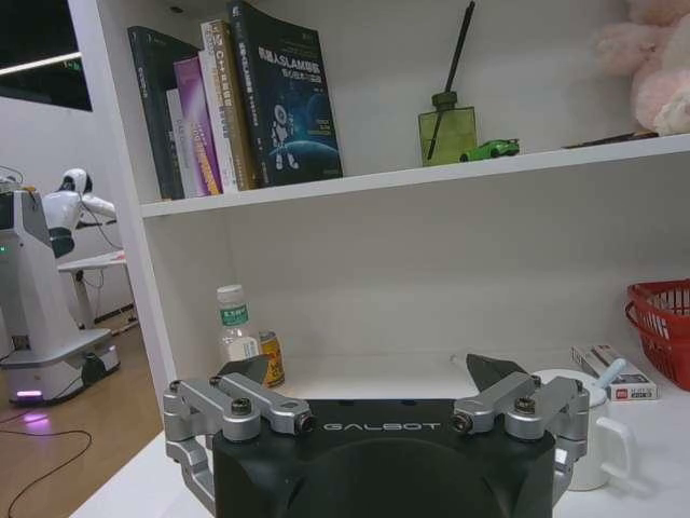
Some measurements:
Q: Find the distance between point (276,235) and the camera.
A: Close to 83.4 centimeters.
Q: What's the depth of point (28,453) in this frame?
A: Point (28,453) sits about 206.6 centimeters away.
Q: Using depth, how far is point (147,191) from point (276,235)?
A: ~26.3 centimeters
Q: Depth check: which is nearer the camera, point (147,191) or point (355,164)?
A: It looks like point (147,191) is nearer.
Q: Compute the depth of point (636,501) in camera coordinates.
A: 41.0 centimeters from the camera.
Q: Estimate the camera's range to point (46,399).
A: Close to 254.9 centimeters.
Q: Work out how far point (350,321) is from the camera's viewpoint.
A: It's roughly 83.7 centimeters from the lens.
